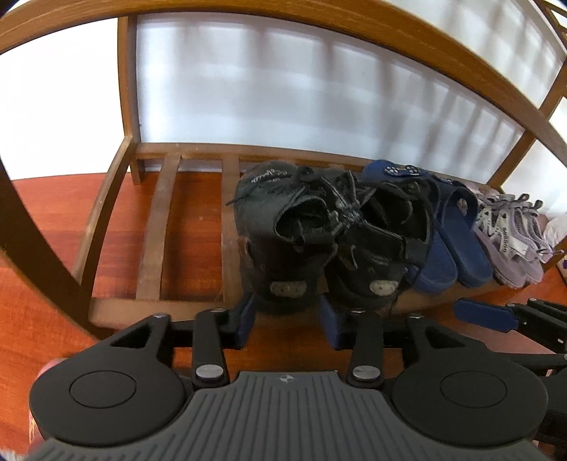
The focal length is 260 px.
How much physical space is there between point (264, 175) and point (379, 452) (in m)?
0.17

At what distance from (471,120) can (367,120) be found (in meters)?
0.20

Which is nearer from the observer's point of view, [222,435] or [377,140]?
[222,435]

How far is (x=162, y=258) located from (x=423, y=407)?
0.21 m

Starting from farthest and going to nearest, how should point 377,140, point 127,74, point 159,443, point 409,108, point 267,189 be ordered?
point 377,140 → point 409,108 → point 127,74 → point 267,189 → point 159,443

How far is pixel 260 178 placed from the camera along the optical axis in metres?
0.18

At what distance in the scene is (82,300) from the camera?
5.83 inches

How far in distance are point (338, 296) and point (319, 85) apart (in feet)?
0.77

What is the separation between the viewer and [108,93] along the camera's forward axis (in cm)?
22.7

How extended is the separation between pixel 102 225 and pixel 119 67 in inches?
6.28

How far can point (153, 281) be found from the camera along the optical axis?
0.635 ft

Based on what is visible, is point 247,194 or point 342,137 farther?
point 342,137

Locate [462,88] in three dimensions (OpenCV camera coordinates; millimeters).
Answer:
(254, -212, 285)

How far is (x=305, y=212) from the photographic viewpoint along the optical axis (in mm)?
150

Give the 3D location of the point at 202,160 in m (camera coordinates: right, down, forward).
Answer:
(-0.114, -0.098, 0.336)

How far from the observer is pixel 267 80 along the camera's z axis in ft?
0.87

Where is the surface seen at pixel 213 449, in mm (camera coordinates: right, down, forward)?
(-14, 40, 36)

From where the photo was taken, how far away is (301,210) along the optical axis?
150 mm

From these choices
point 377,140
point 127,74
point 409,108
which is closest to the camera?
point 127,74

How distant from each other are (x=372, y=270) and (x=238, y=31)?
25.9cm

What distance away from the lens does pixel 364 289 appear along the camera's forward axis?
0.642ft

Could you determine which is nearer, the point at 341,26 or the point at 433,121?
the point at 341,26

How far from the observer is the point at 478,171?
1.436 feet
